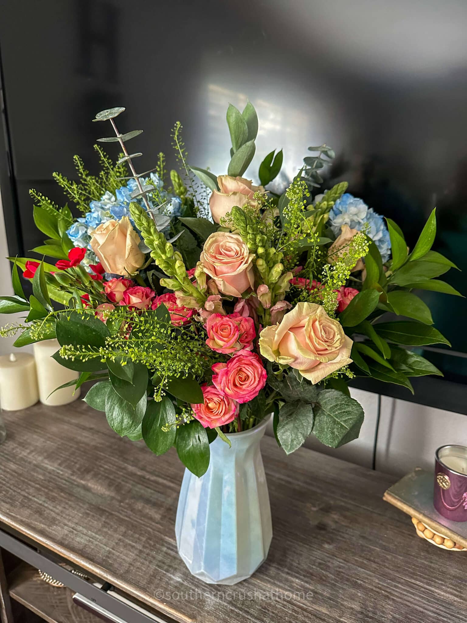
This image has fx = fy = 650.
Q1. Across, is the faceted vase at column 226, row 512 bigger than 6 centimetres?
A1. Yes

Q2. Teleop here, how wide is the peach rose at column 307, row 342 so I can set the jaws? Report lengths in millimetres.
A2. 95

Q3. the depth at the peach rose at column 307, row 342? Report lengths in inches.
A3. 26.9

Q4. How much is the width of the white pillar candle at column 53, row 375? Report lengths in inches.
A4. 3.4

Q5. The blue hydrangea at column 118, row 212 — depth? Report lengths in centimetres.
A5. 84.5

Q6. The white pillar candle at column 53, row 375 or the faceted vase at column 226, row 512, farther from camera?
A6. white pillar candle

